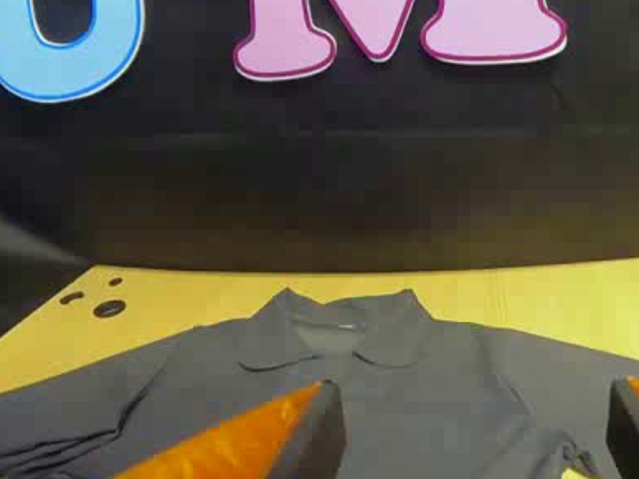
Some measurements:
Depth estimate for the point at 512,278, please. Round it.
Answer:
about 0.72 m
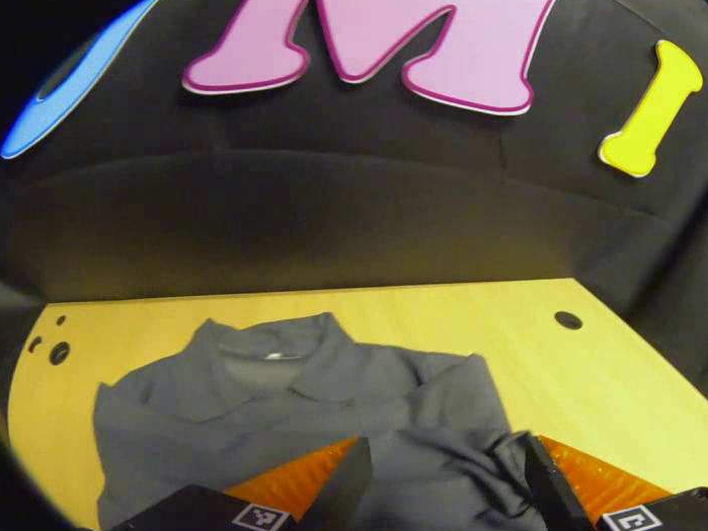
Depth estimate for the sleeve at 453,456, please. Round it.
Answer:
about 0.24 m
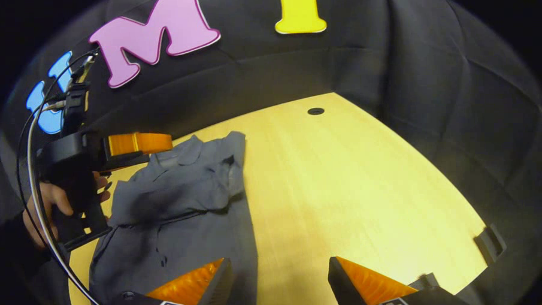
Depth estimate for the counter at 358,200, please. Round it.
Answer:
about 0.28 m
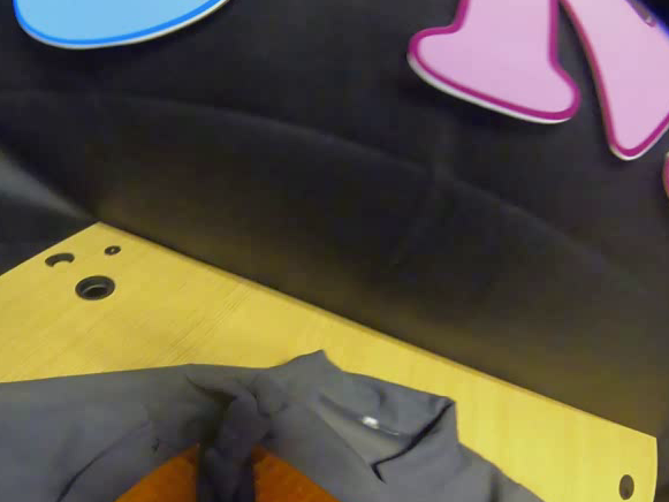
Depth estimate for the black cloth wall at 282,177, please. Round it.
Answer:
about 0.33 m
